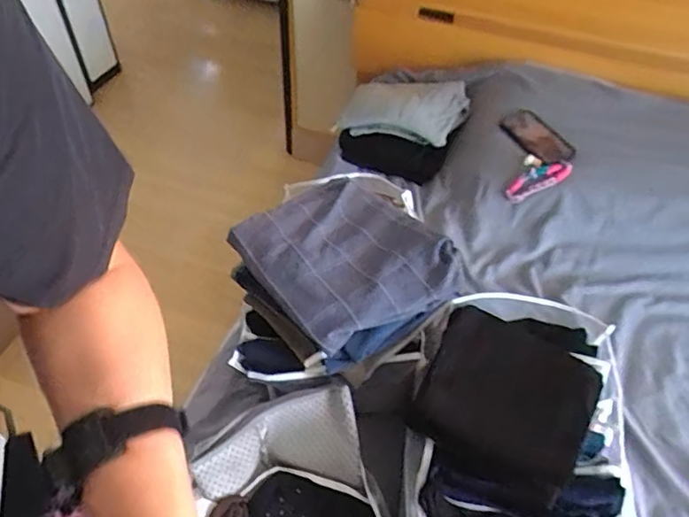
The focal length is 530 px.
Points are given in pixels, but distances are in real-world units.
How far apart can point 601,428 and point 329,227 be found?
47.7 cm

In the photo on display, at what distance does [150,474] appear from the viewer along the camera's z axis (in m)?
0.329

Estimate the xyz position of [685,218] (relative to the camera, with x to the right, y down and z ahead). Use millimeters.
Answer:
(755, -89, 1171)

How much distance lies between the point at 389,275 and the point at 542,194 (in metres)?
0.595

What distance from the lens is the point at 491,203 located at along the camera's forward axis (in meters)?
1.172

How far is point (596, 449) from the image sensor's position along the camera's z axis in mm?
699

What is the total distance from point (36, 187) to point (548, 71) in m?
1.607

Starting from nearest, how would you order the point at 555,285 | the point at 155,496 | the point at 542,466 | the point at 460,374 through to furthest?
1. the point at 155,496
2. the point at 542,466
3. the point at 460,374
4. the point at 555,285

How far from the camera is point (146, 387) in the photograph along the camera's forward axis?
35.8 centimetres

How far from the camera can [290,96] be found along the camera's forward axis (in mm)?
2110

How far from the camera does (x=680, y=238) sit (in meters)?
1.150

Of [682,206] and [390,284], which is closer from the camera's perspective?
[390,284]

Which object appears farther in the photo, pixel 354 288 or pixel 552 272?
pixel 552 272

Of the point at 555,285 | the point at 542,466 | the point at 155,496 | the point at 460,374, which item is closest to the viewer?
the point at 155,496

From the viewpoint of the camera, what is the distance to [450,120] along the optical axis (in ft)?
4.585

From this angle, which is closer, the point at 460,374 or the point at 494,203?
the point at 460,374

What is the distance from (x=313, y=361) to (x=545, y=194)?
0.715m

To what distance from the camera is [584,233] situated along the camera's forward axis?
115.8 cm

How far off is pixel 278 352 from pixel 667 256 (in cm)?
89.3

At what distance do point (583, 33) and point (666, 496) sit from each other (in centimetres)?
134.5

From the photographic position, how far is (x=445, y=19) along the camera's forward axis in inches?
74.10

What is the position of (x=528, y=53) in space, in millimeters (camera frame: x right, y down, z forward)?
(698, -779, 2009)

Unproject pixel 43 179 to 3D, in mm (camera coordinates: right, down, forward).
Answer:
(-157, -41, 276)
